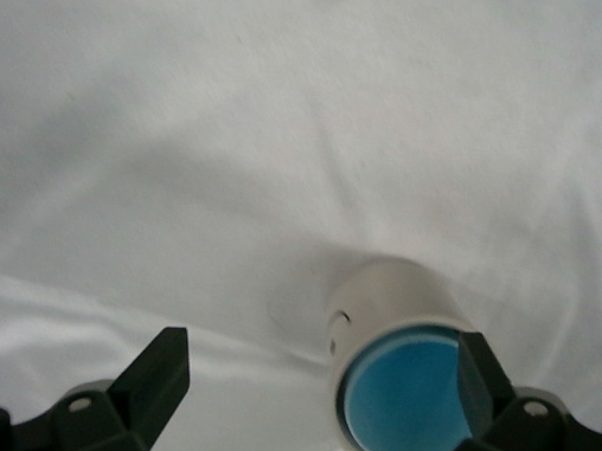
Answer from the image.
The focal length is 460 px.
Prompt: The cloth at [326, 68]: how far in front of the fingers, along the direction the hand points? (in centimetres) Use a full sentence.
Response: The along-axis distance from the fingertips to the cloth at [326, 68] works out to 11.8 centimetres.

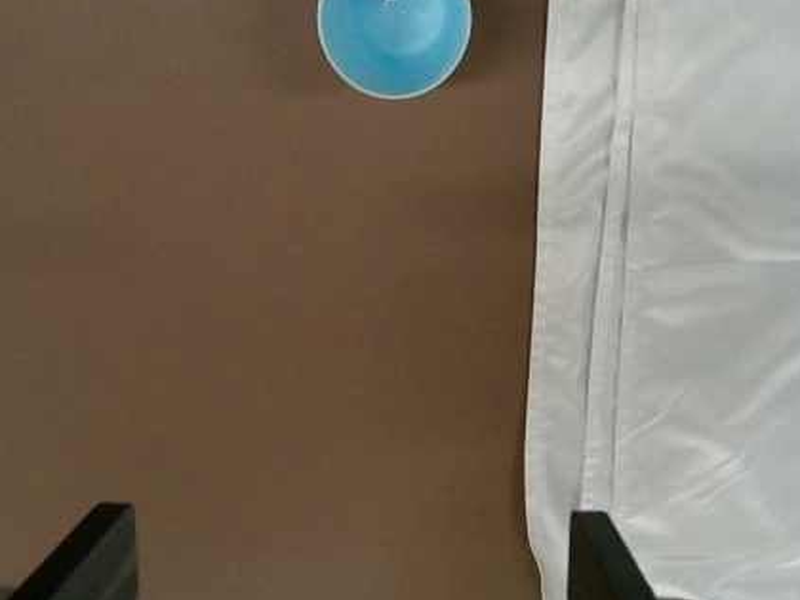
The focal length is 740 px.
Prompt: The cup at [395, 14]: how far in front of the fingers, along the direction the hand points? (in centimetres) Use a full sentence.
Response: The along-axis distance from the fingertips to the cup at [395, 14] works out to 28.5 centimetres.

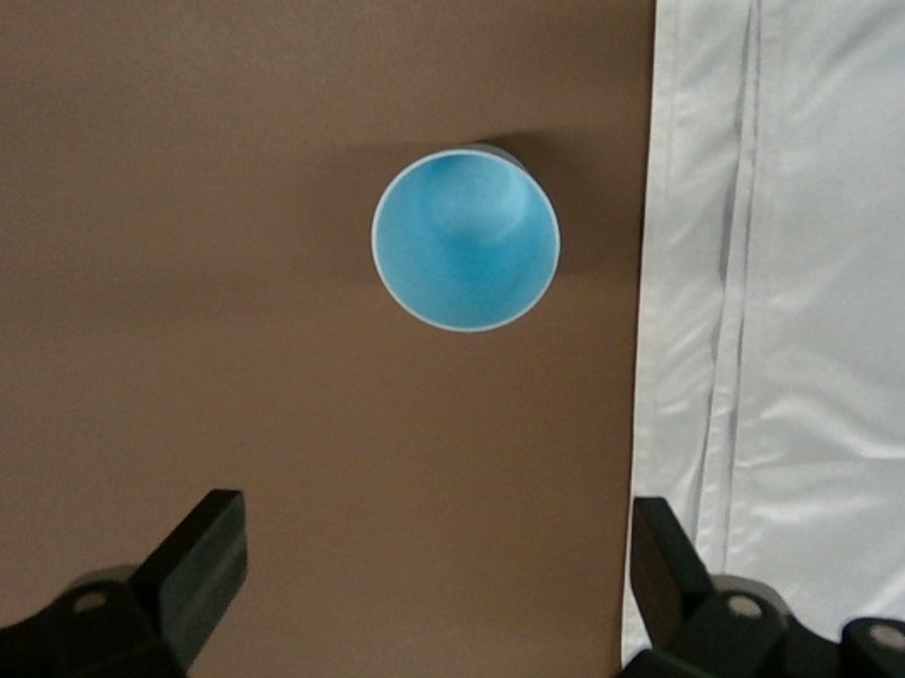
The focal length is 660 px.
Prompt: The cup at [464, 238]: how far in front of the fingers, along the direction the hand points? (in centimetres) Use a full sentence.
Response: The along-axis distance from the fingertips to the cup at [464, 238] works out to 18.8 centimetres.

